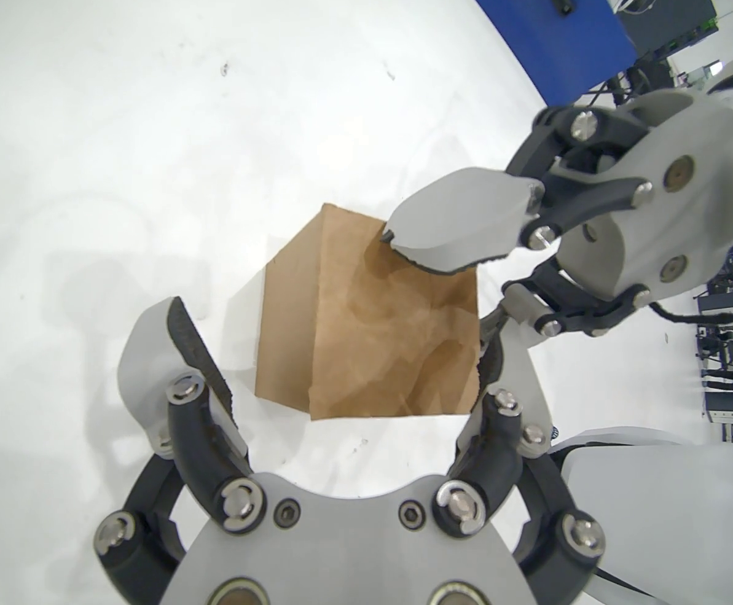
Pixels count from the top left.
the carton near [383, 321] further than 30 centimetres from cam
no
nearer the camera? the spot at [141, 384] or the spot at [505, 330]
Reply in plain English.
The closer one is the spot at [141, 384].
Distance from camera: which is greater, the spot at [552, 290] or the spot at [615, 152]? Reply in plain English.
It's the spot at [552, 290].
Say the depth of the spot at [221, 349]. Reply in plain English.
Looks like 15.5 centimetres.
